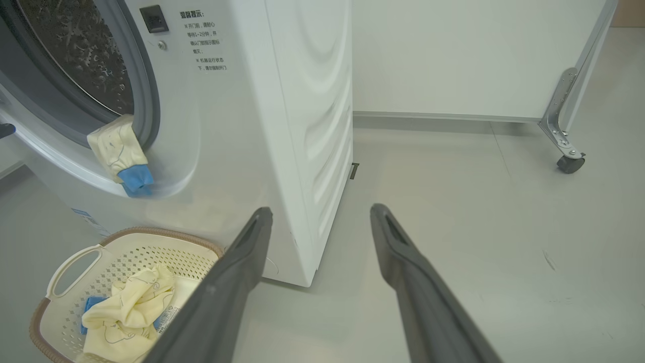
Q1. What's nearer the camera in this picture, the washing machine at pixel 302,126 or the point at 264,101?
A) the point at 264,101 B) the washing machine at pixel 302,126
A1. A

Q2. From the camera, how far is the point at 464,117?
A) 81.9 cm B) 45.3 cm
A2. A

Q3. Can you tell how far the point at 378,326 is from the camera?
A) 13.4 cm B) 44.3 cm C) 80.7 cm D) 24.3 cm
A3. B

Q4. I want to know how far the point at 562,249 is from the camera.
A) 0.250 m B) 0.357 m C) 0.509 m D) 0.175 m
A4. C

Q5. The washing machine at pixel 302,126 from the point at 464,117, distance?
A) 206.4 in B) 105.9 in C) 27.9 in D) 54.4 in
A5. C

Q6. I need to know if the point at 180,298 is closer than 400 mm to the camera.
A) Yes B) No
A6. B

